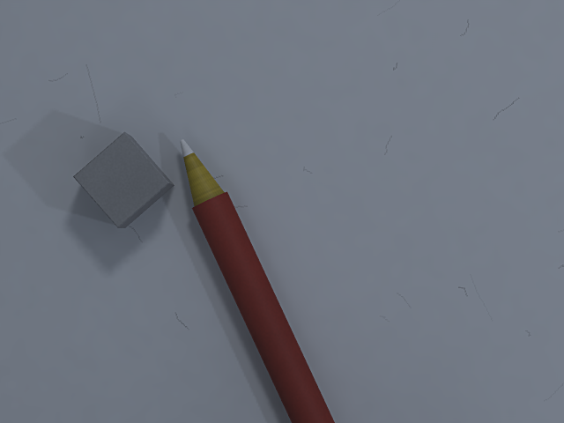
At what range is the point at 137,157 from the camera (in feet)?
1.56

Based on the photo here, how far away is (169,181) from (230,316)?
5.3 centimetres

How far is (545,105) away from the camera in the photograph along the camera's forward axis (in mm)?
499

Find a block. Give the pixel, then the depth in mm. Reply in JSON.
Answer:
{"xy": [123, 181], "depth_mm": 475}

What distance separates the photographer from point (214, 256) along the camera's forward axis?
490mm

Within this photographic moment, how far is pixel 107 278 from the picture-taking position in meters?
0.50

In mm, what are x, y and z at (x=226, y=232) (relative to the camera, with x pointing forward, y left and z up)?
(484, 19, -7)

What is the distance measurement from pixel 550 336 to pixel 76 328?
0.556ft

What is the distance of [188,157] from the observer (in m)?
0.49

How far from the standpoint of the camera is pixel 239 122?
0.50m

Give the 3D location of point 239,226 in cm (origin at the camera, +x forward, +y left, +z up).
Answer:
(48.7, 1.5, -0.5)

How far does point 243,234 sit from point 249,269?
1.2 cm

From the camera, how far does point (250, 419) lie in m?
0.50

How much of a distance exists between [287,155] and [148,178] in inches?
2.12

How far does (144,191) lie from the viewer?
1.557ft
